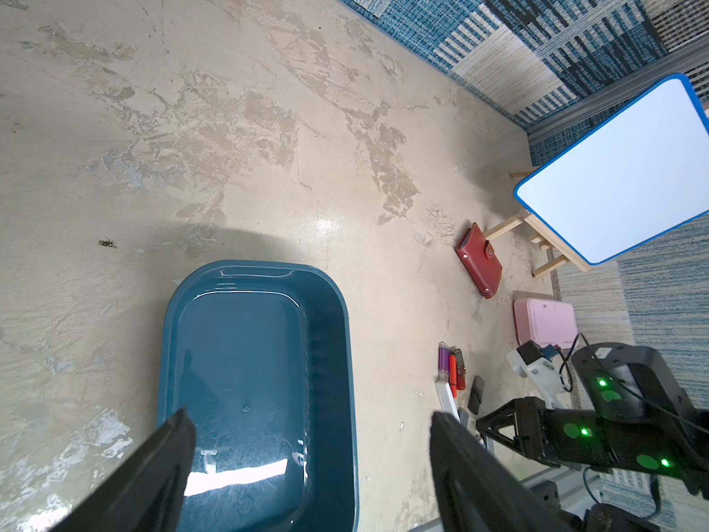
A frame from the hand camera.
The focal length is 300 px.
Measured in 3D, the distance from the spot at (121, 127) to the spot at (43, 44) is 85 mm.
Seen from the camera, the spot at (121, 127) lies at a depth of 248 mm.
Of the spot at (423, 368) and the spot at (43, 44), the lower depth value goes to the spot at (43, 44).
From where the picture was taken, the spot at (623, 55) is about 683 mm away.
